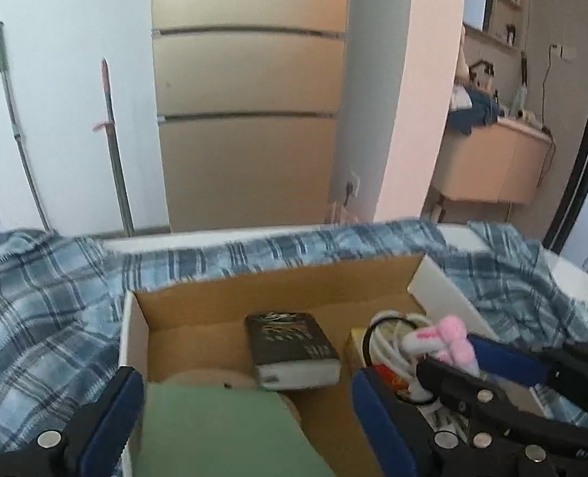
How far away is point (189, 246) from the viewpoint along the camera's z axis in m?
0.319

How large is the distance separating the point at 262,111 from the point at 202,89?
176 millimetres

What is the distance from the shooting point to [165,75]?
766 mm

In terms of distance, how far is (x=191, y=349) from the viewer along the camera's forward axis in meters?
0.214

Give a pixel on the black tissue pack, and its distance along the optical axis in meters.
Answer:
(293, 350), 0.175 meters

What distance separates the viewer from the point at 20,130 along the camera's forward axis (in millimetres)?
1056

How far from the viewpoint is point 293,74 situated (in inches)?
33.80

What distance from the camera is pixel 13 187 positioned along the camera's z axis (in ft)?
3.834

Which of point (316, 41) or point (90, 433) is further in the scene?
point (316, 41)

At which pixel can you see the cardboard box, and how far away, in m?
[276, 279], 0.236 m

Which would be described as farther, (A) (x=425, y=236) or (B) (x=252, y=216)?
(B) (x=252, y=216)

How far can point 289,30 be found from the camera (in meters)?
0.793

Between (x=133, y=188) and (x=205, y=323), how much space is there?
136.8cm

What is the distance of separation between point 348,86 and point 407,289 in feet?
4.365

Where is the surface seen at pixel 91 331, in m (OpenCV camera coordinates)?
(-0.149, 0.066, 0.210)

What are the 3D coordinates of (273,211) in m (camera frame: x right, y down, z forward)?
(-0.063, -0.087, 1.087)

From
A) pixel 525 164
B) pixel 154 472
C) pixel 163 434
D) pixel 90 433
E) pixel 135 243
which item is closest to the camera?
pixel 90 433

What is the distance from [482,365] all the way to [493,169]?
1.485m

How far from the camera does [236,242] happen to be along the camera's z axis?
0.330 metres
